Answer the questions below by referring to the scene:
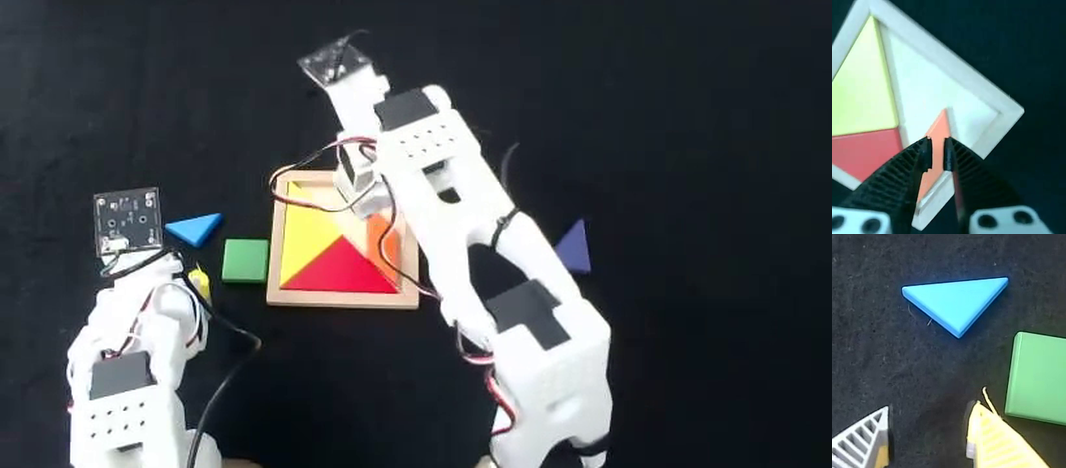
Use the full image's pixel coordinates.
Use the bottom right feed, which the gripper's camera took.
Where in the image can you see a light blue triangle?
(958, 300)

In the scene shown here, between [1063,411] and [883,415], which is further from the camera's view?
[1063,411]

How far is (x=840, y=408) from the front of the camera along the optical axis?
0.155m

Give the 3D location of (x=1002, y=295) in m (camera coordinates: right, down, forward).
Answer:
(0.024, -0.025, 0.169)

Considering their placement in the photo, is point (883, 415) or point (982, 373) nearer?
point (883, 415)

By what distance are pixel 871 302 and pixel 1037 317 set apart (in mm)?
77

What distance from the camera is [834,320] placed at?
0.166 m

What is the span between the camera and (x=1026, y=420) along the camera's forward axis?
0.155m

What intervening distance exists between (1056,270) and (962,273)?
43mm

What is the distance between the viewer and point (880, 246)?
176mm

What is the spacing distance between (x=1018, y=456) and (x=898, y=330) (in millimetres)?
85

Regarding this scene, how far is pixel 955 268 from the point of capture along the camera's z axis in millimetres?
173

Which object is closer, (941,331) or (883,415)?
(883,415)

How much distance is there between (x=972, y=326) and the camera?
16.5 cm

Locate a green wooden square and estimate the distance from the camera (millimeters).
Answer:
[1053,378], 150 millimeters

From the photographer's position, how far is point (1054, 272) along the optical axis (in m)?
0.172

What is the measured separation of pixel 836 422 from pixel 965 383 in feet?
0.197

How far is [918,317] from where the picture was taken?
167 millimetres

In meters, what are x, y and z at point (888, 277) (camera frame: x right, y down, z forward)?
(-0.029, -0.036, 0.172)
